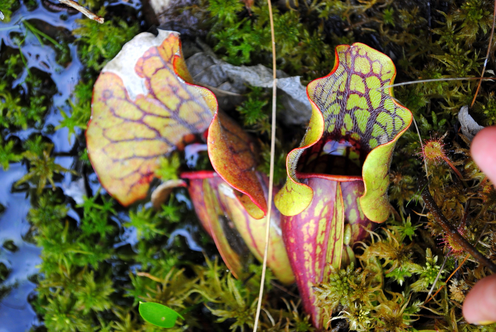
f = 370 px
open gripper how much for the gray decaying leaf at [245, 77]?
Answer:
2.3 cm.
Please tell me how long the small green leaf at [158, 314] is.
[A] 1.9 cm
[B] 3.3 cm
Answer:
A
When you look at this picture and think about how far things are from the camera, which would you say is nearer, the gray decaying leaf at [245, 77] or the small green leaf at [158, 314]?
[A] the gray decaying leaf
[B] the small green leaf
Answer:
B
